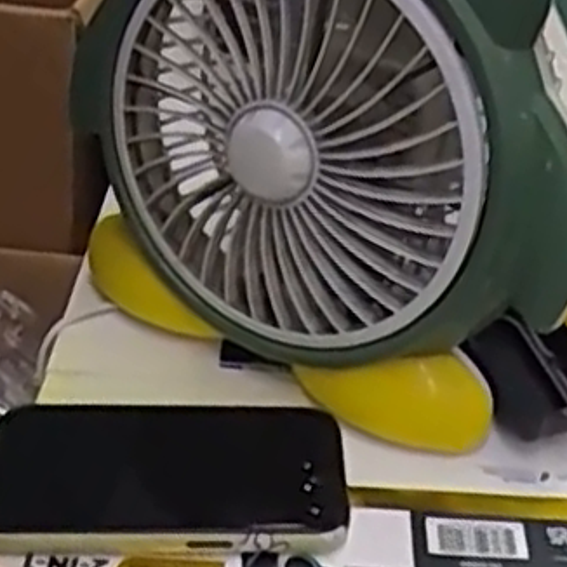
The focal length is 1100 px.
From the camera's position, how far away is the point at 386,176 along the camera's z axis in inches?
17.88

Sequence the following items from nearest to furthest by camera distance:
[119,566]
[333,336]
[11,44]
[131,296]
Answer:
[119,566], [333,336], [131,296], [11,44]

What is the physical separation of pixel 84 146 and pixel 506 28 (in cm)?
44.4

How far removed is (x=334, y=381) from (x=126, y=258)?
129 mm

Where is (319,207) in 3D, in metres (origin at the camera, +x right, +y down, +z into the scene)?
(0.015, -0.032, 0.465)

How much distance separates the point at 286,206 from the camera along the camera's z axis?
1.554 feet

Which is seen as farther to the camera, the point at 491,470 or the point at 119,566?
the point at 491,470

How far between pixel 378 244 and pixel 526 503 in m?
0.13

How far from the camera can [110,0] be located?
0.51m

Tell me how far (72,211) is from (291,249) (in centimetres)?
37.8

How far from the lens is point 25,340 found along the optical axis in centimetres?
75.0

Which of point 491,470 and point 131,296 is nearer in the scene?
point 491,470

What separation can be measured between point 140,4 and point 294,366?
180 mm

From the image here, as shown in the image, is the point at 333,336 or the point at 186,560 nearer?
the point at 186,560

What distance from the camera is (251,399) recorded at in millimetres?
512

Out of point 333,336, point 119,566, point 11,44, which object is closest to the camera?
point 119,566

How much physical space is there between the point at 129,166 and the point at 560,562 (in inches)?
10.45

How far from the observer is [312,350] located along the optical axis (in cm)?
50.5

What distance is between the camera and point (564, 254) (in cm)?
44.8

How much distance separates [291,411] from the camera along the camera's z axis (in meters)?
0.50

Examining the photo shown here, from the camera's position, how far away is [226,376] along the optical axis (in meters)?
0.53

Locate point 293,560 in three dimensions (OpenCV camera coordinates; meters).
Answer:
(0.004, 0.112, 0.447)

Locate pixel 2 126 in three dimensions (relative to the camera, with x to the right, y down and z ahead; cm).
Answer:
(-21.1, -11.9, 83.2)
